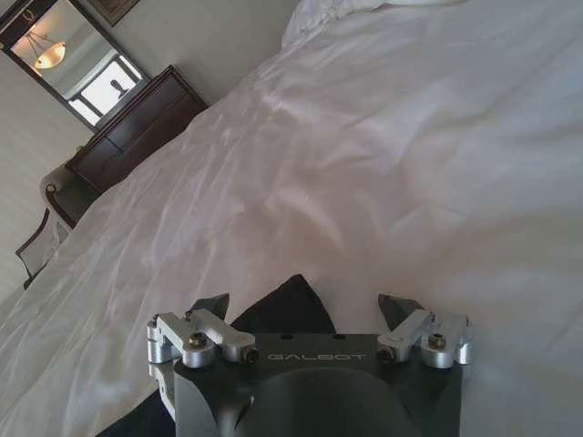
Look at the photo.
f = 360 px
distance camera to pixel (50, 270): 1.0 meters
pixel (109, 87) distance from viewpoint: 3.1 meters
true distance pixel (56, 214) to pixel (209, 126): 2.3 meters
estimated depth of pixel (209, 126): 1.0 meters
